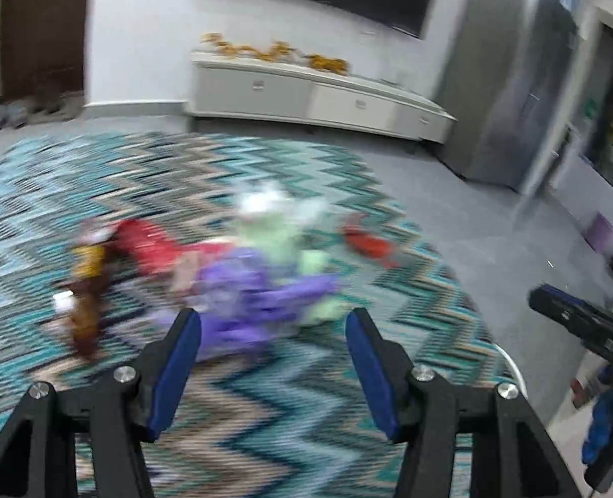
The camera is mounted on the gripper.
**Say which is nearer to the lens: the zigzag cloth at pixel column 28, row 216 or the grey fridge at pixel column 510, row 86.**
zigzag cloth

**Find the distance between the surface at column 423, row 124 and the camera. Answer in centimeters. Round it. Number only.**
195

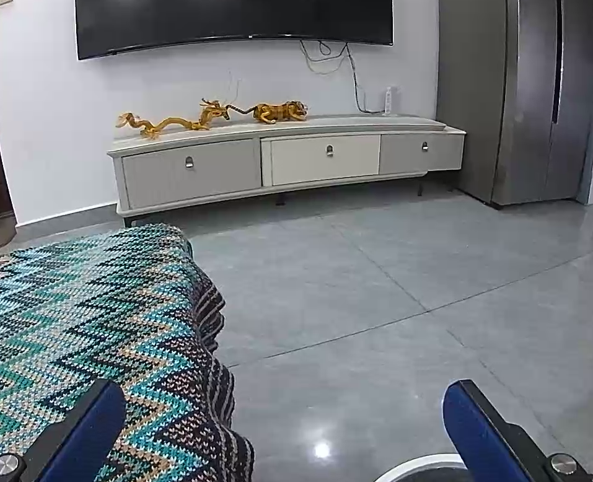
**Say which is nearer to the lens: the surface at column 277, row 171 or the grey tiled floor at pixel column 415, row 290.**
grey tiled floor at pixel column 415, row 290

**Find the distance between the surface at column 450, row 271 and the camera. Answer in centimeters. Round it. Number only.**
132

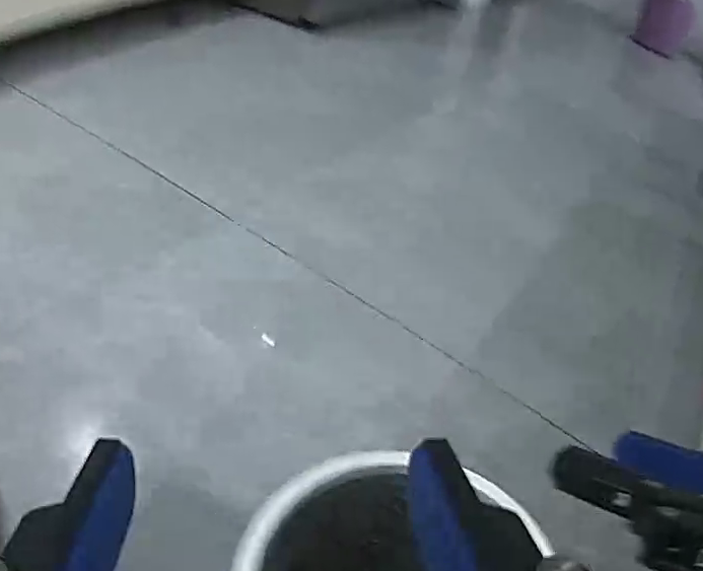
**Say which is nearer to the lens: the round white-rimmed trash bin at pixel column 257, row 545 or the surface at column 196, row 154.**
round white-rimmed trash bin at pixel column 257, row 545

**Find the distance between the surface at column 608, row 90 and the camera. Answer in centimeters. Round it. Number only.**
221

